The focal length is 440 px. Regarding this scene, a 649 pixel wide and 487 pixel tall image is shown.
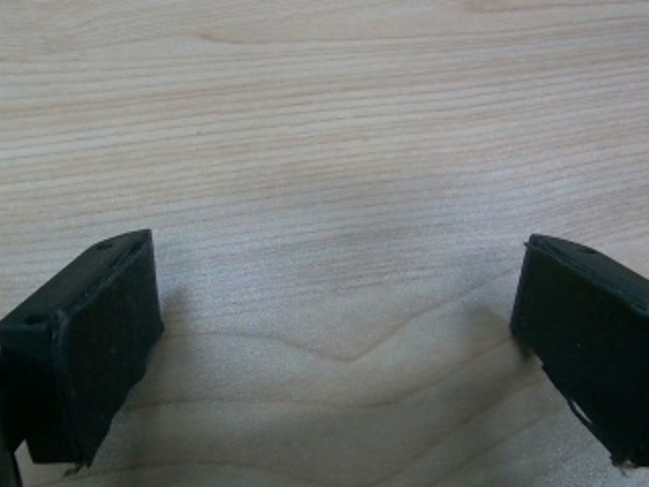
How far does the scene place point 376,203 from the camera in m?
0.12

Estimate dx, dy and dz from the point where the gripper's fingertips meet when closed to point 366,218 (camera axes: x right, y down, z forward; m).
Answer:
(0.008, -0.014, 0.002)

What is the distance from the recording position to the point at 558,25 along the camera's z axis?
156mm

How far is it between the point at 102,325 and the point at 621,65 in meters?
0.17

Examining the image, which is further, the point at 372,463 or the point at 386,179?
the point at 386,179

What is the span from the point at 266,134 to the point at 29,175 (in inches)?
2.61

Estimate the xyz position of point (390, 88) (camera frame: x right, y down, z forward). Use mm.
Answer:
(20, -48, 137)

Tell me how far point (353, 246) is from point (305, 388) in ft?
0.12

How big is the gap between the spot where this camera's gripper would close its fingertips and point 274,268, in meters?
0.02

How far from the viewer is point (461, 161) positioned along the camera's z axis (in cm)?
12.5

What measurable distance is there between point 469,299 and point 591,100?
0.262ft

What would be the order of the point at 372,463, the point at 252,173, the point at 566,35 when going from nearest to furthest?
the point at 372,463 < the point at 252,173 < the point at 566,35

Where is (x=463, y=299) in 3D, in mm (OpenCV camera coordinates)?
(33, 13, 107)

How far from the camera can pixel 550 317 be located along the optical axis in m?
0.09

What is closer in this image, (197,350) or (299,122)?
(197,350)

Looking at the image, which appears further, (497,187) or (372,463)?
(497,187)

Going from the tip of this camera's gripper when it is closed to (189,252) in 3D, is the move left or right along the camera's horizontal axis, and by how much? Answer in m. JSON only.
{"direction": "left", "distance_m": 0.036}

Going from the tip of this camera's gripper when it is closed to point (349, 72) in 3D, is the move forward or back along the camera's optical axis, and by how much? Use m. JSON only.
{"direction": "forward", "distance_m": 0.025}

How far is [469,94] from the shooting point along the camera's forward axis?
13.8 centimetres

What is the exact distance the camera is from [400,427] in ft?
0.31

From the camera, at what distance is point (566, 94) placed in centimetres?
14.0

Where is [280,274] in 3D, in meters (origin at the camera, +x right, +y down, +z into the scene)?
(-0.011, 0.008, 0.107)

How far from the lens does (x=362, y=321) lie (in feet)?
0.34

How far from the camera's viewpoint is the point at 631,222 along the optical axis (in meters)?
0.12

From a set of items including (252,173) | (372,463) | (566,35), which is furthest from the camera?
(566,35)

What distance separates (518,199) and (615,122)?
0.04 m

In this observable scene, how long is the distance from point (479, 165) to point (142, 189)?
0.304ft
